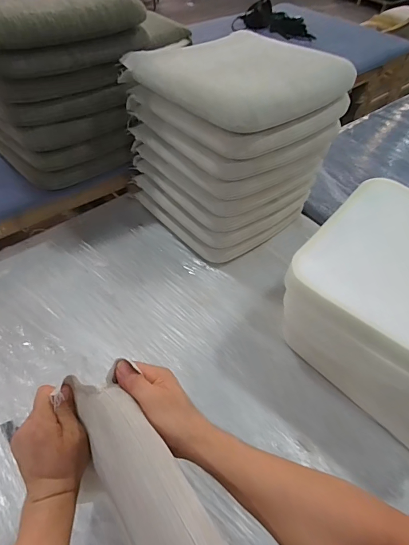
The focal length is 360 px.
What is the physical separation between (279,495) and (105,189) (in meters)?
1.099

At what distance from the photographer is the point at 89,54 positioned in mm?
906

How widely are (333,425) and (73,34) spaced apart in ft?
3.536

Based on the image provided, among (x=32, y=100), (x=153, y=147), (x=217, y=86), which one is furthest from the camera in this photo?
(x=153, y=147)

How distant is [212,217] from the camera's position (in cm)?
98.3

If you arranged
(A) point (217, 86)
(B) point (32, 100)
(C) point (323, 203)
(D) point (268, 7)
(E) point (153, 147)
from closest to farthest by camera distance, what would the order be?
(A) point (217, 86)
(B) point (32, 100)
(E) point (153, 147)
(C) point (323, 203)
(D) point (268, 7)

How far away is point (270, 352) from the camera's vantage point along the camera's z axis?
3.065 feet

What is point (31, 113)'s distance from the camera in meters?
0.935

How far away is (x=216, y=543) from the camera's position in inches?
12.92

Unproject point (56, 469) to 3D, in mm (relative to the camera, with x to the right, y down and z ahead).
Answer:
(-169, 225, 415)

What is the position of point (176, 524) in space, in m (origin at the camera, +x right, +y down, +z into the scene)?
(-0.025, 0.228, 0.328)

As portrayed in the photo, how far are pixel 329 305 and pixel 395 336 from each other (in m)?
0.368

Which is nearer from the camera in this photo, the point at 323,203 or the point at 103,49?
the point at 103,49

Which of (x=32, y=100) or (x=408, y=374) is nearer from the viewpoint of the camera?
(x=408, y=374)

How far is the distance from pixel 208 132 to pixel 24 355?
2.266ft

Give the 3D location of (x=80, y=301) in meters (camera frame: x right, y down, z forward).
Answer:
(-0.342, 0.080, 1.001)

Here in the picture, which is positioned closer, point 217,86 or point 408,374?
point 408,374

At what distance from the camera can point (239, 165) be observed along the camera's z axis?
32.68 inches

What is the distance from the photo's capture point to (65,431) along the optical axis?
428 millimetres

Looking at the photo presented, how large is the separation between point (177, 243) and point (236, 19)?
179.7 centimetres

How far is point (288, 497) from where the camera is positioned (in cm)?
36.7

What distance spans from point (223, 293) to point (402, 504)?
61.7 cm

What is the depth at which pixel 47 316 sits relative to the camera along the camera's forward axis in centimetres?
96.5
